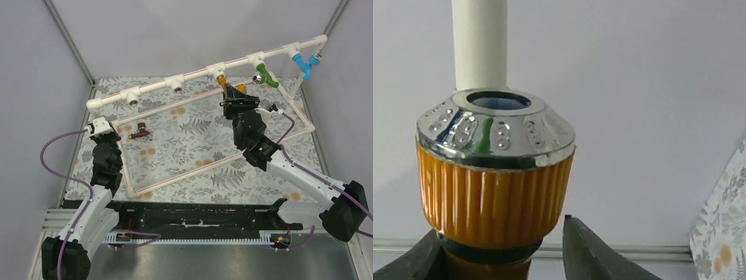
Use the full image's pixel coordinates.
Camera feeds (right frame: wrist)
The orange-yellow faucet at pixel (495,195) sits 0.063 meters from the gripper's fingertips.
